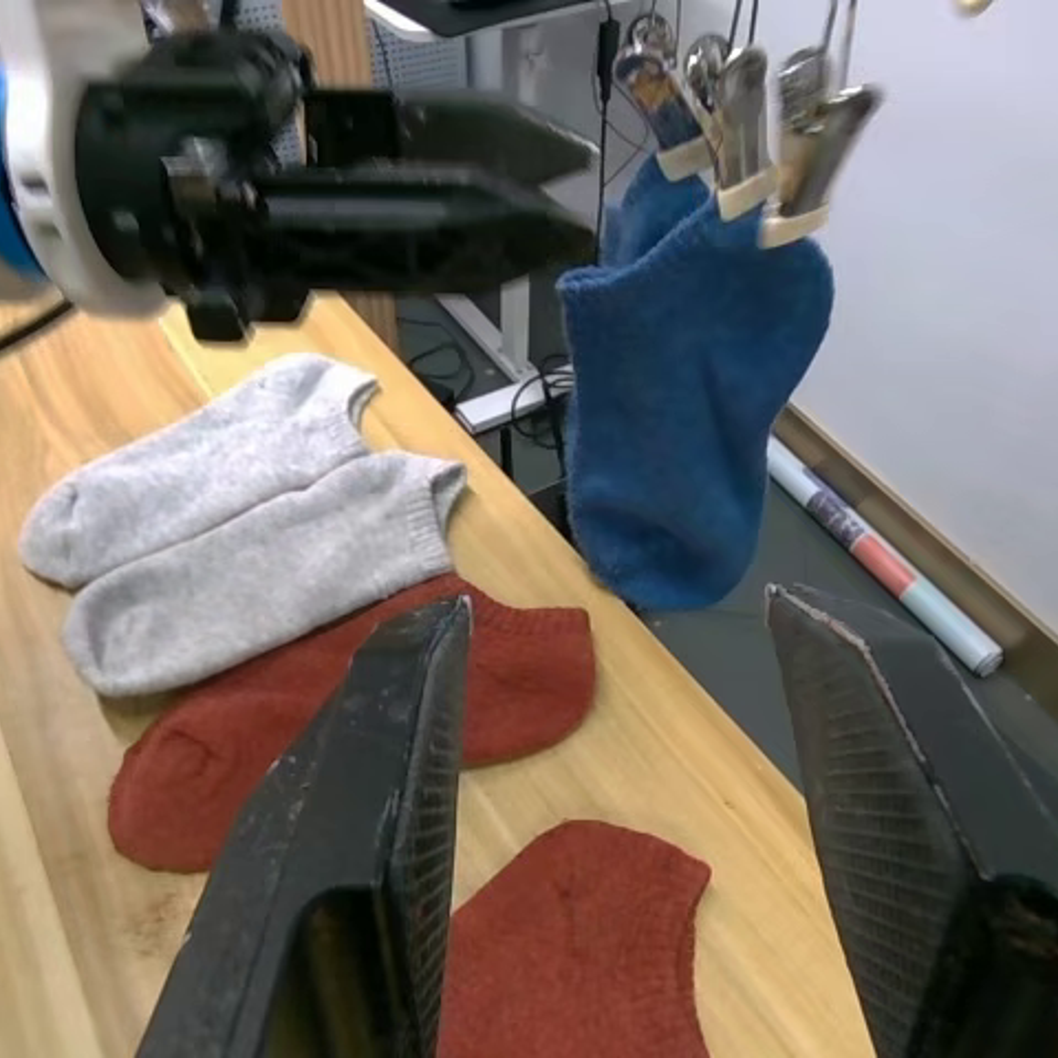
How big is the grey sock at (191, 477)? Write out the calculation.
Physical size ~ 19.2 cm
Edges: (29, 566), (373, 378)
Size in the image = sqrt((373 - 29)**2 + (566 - 378)**2) = 392 px
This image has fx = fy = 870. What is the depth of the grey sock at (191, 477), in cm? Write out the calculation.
Depth = focal length * physical size / size in the image = 870 * 19.2 / 392 = 42.6 cm
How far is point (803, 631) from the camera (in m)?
0.092
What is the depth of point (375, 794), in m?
0.064
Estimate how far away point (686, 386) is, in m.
0.376
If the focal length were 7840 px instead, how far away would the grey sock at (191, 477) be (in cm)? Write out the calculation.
Depth = focal length * physical size / size in the image = 7840 * 19.2 / 392 = 384.0 cm
